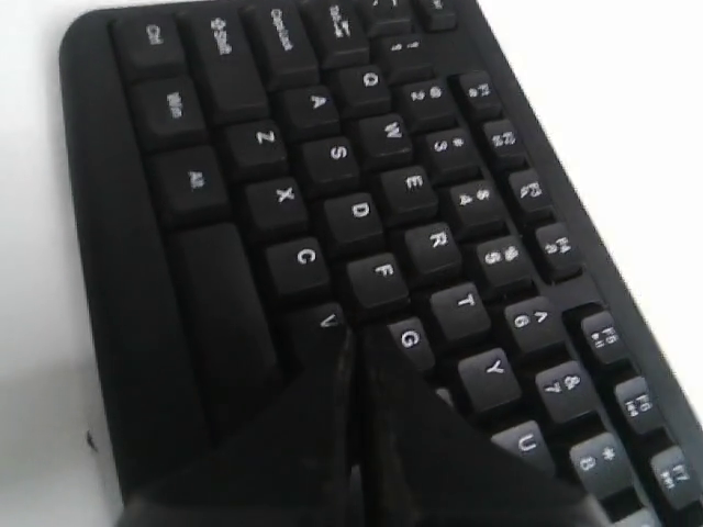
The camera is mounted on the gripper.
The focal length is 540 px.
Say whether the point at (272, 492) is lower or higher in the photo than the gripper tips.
Lower.
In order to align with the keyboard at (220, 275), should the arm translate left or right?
Left.
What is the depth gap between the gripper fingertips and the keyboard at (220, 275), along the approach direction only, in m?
About 0.024 m.
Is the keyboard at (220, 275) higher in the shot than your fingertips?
Yes.
